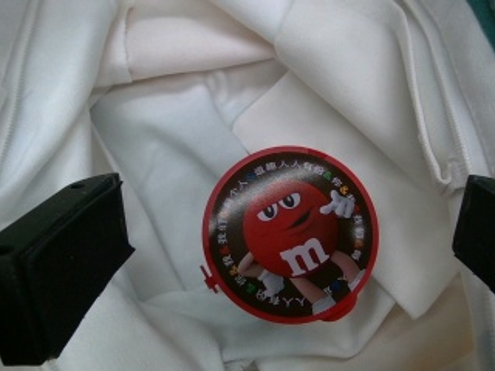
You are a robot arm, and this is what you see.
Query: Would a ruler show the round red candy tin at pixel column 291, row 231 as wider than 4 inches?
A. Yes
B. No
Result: B
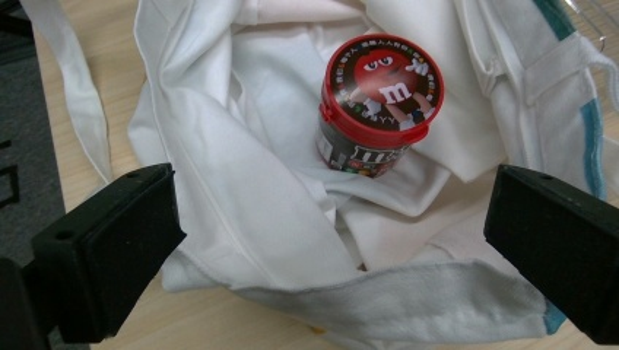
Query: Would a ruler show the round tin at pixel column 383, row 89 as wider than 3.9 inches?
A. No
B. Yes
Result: A
